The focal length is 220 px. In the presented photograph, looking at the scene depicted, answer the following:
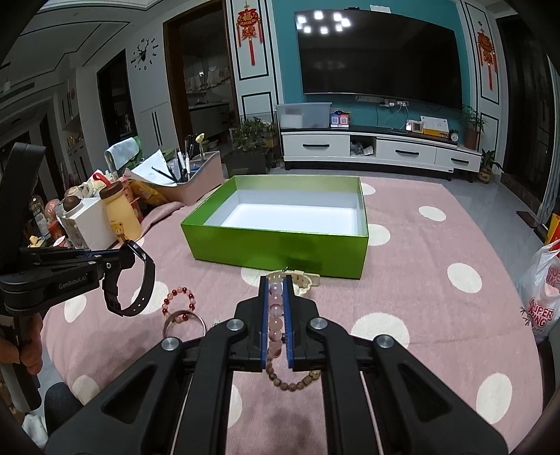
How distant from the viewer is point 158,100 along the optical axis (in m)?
2.131

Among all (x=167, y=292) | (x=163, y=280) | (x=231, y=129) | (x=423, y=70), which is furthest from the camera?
(x=231, y=129)

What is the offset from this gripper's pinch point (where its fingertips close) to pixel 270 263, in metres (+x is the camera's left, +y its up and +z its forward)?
(0.010, -0.014, 0.177)

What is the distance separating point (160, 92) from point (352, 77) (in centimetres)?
227.5

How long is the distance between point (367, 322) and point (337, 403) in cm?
22.0

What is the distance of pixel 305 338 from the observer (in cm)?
6.8

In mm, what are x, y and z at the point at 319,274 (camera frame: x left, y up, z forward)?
(-56, -63, 276)

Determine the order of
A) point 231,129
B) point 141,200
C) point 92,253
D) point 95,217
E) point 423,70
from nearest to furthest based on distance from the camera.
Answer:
point 92,253, point 95,217, point 141,200, point 423,70, point 231,129

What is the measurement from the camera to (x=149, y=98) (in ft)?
7.000

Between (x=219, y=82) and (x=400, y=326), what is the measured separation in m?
4.436

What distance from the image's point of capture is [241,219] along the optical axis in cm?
44.9

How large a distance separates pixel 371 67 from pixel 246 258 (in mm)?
2109

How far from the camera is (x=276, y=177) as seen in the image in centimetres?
44.8

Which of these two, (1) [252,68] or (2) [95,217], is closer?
(2) [95,217]

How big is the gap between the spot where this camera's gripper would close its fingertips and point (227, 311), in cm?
16.4

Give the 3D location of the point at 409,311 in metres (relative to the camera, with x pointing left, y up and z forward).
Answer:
(-0.168, -0.106, 0.221)

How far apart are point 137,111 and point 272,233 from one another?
328.6 centimetres

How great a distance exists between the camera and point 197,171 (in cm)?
54.2

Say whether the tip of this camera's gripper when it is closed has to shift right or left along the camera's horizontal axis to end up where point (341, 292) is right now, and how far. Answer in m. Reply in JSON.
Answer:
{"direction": "right", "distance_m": 0.085}

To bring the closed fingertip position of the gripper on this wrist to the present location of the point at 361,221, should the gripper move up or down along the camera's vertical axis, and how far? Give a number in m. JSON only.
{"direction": "up", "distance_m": 0.046}

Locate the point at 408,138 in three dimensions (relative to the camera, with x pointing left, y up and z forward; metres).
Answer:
(-1.139, 0.765, 1.493)

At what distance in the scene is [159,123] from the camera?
232.5cm

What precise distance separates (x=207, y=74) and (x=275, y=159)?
294.0 centimetres

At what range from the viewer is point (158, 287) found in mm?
302

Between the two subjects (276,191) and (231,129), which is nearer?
(276,191)

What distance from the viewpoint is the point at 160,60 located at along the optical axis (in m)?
1.789
